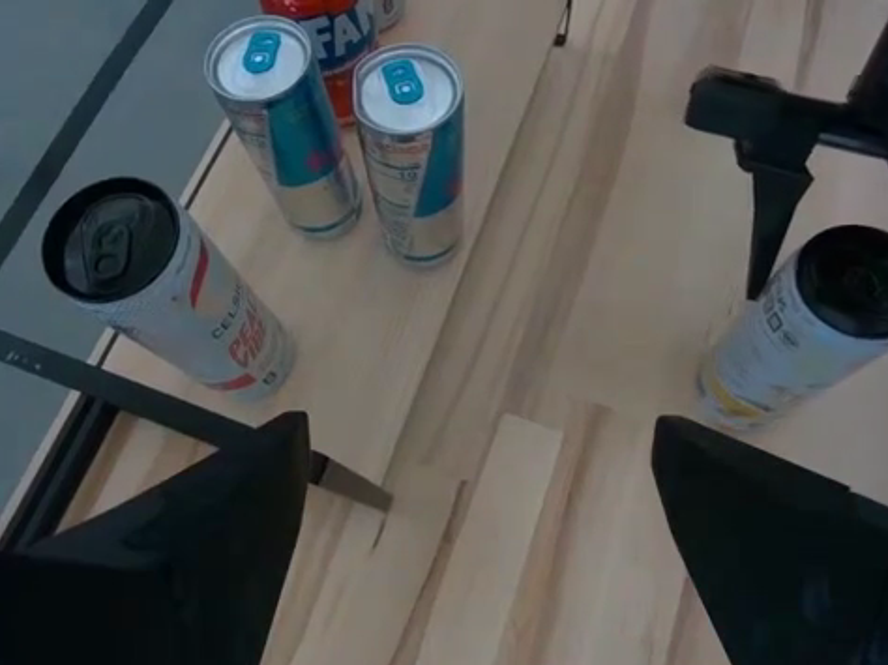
Question: how far is the white can located at 135,263 off the gripper centerline, left or right in inches?
Answer: 5.0 inches left

Question: Please report the distance between the fingertips and the red can located at 340,34. Answer in inches.
Answer: 12.6 inches

Question: Where along the depth axis is the blue-tab can located at 261,66, counting from the camera in inches?
Answer: 11.1 inches

Question: Work out how far left or right the blue-tab can located at 261,66 is from the claw. Answer in inches.
Answer: 3.8 inches left

Question: Vertically, in the gripper's view, how far is the blue-tab can located at 261,66 from the jaws' center line in inches?
Answer: 3.2 inches up

